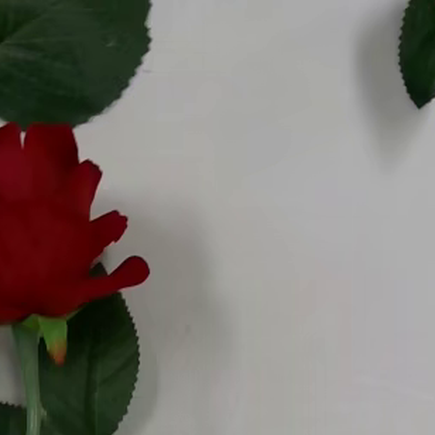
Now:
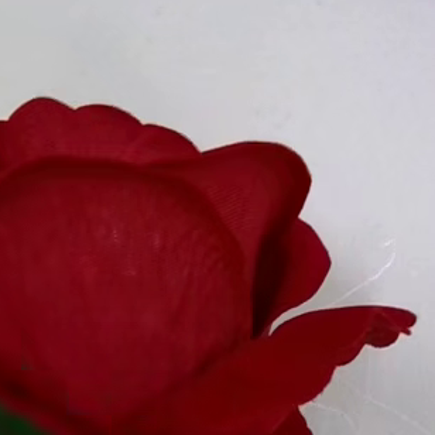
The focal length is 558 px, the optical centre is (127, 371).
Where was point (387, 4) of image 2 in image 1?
hidden
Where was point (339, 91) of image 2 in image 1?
out of view
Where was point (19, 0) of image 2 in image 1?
out of view
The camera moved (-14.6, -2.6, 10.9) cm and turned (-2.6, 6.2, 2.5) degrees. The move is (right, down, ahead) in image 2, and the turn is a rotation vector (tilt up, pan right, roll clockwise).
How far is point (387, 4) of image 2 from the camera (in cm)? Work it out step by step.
In image 1: hidden, so can't triangulate
Depth: about 13.1 cm
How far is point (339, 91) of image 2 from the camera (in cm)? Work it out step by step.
In image 1: out of view, so can't triangulate
Depth: about 13.1 cm
